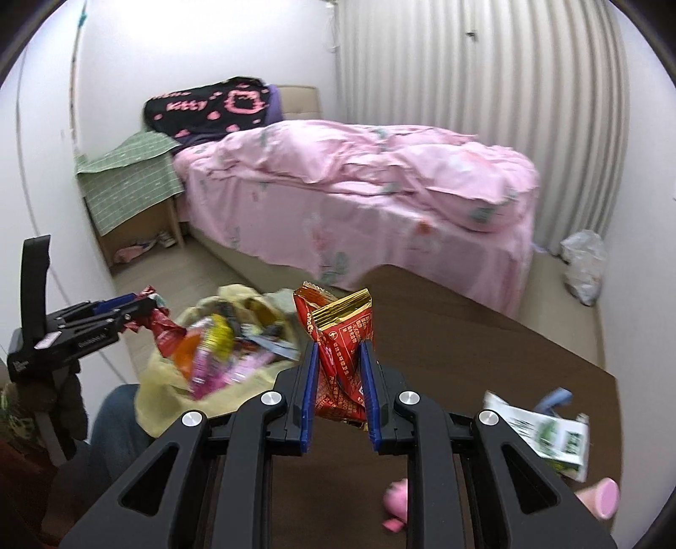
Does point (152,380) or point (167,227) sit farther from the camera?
point (167,227)
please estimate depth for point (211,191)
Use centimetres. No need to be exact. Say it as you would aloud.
one hundred eight centimetres
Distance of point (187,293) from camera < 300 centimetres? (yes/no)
yes
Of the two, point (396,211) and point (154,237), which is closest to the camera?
point (396,211)
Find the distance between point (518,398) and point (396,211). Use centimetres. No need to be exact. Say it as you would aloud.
forty-one centimetres
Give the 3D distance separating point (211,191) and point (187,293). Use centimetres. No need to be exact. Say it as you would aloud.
fifty-three centimetres
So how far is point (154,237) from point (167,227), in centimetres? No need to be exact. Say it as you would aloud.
thirteen centimetres
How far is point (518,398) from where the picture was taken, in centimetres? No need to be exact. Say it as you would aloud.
twenty-six centimetres
